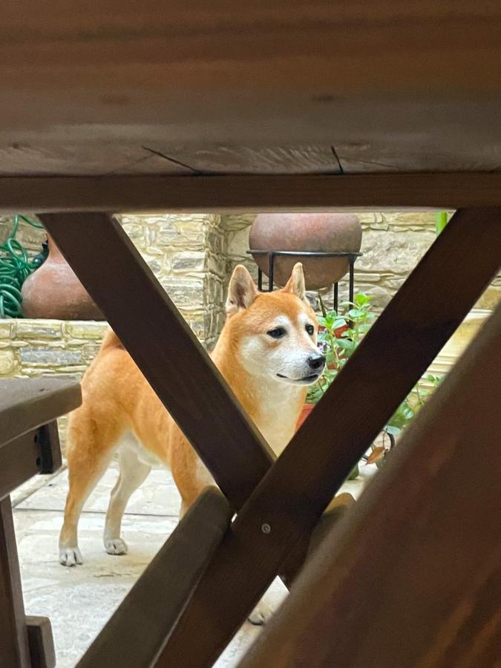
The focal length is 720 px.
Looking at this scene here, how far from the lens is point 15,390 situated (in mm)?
963

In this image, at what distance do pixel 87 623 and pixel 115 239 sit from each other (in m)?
1.13

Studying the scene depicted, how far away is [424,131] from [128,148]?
0.17 m

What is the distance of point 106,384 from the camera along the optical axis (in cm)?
198

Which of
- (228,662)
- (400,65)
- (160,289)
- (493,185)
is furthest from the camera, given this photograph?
(228,662)

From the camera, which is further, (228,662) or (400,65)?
(228,662)

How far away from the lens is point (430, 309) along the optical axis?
764mm

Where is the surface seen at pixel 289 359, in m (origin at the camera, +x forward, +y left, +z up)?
(1.76, -0.09, -0.06)

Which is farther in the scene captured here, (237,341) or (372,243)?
(372,243)

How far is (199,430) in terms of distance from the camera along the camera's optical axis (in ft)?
2.81

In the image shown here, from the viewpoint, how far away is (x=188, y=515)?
34.8 inches

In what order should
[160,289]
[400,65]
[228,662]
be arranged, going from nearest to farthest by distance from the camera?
[400,65], [160,289], [228,662]

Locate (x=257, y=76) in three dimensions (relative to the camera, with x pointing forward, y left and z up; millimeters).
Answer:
(238, -2, 85)

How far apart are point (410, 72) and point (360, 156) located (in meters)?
0.24

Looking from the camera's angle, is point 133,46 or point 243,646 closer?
point 133,46

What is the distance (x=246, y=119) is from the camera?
292mm

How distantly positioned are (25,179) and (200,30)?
50cm

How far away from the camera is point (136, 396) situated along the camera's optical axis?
194 cm

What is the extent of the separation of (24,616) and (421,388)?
2371mm

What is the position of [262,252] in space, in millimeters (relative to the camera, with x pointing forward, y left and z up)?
(3350, -55, 380)

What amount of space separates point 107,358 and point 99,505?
2.46 ft

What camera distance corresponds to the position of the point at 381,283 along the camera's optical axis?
4711 millimetres

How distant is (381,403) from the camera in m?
0.79
